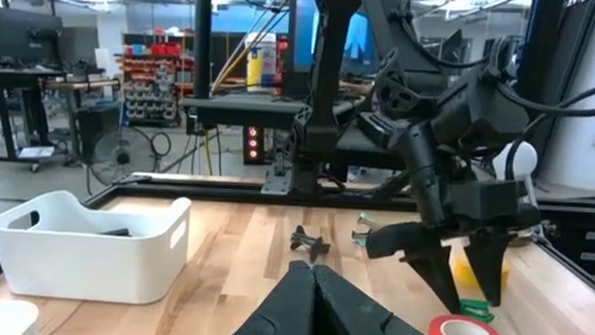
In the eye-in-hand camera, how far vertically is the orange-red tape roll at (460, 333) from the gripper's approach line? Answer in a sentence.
To line the gripper up with the orange-red tape roll at (460, 333) in its own frame, it must move 19.0cm down.
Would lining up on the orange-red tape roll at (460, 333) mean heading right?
Yes.
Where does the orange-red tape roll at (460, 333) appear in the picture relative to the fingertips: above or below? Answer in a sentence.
In the picture, the orange-red tape roll at (460, 333) is below the fingertips.
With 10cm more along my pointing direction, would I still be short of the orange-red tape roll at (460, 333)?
Yes.
